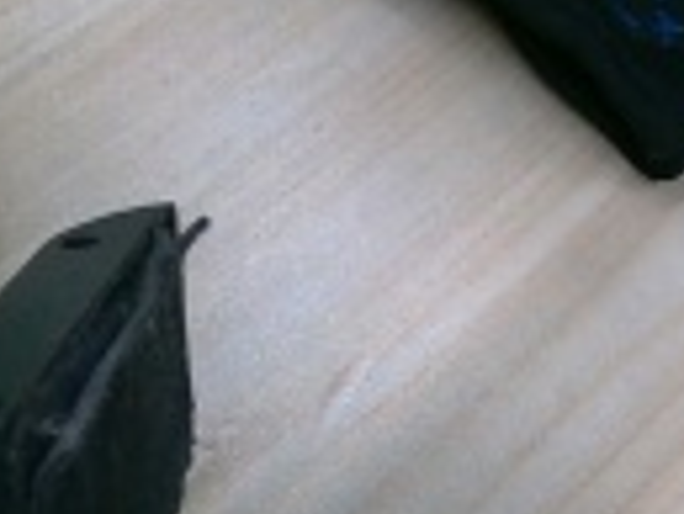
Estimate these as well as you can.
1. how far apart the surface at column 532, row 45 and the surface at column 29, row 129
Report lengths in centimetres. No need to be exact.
~7 cm
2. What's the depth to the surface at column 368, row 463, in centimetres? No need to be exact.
~13 cm
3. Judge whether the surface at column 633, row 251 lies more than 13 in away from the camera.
no
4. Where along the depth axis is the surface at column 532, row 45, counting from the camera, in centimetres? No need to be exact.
~15 cm
